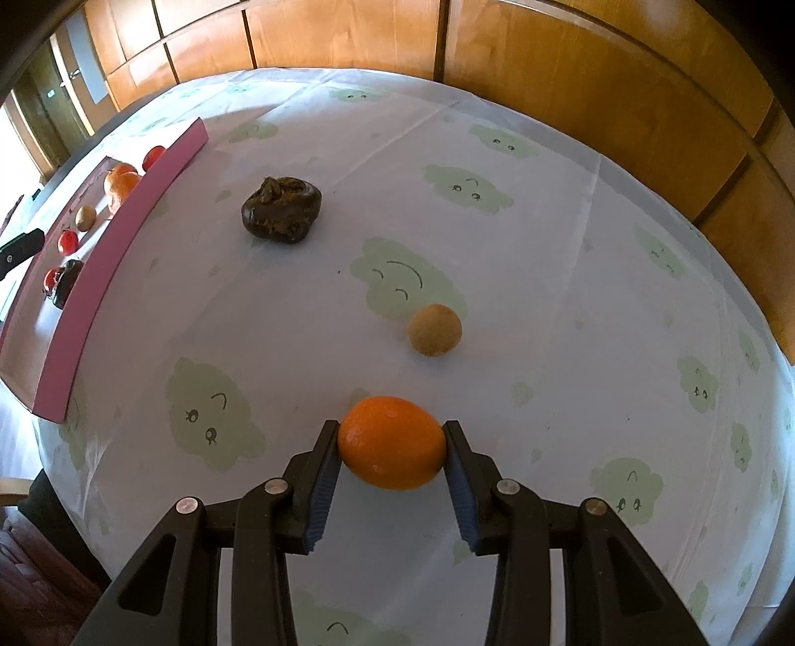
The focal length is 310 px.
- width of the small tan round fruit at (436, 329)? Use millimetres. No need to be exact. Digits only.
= 25
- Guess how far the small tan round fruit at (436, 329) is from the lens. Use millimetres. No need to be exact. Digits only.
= 131
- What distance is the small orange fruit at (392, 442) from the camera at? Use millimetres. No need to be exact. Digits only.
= 99
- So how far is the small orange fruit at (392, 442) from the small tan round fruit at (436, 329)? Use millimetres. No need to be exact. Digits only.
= 54
